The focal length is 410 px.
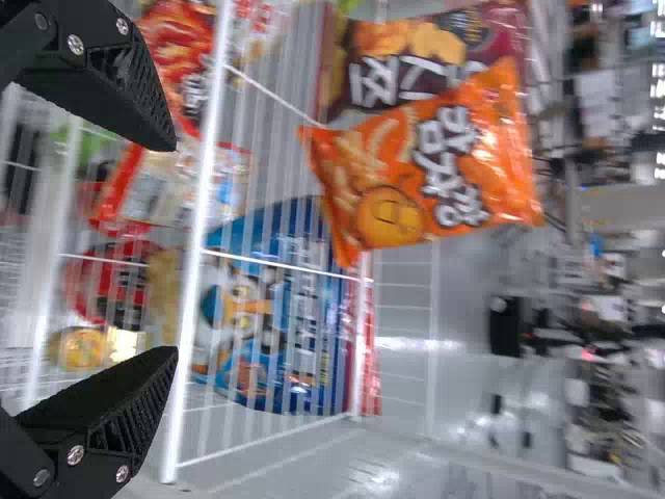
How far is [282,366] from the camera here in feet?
1.61

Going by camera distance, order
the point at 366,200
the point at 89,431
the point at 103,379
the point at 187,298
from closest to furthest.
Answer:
1. the point at 89,431
2. the point at 103,379
3. the point at 187,298
4. the point at 366,200

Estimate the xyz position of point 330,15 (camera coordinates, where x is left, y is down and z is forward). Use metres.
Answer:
(0.007, -0.268, 0.469)

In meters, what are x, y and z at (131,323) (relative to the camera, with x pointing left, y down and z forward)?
(0.292, 0.109, 0.578)

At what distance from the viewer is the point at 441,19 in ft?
1.45

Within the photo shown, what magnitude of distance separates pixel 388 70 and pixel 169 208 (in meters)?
0.33

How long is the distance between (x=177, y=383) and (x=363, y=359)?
0.853 ft

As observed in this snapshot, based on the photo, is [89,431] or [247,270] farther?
[247,270]

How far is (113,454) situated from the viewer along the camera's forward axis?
11.0 centimetres

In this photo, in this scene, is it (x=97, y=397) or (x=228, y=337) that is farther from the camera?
(x=228, y=337)

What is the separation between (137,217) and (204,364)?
20.4 cm

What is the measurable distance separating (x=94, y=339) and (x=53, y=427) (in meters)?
0.59

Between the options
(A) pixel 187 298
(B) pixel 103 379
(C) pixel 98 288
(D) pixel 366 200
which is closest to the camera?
(B) pixel 103 379

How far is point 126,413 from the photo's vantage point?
0.12m

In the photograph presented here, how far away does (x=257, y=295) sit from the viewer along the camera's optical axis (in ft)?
1.65

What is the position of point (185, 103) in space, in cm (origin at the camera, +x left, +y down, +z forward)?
(21.1, -20.1, 56.8)

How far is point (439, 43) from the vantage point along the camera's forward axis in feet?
1.43

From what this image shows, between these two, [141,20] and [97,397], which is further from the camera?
[141,20]

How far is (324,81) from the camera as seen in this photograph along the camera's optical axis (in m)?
0.47

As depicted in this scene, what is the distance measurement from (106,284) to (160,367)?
1.782 feet

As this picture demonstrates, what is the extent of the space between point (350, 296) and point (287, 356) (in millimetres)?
104

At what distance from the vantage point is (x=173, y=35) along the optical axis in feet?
1.74

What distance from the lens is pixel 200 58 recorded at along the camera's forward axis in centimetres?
56.1
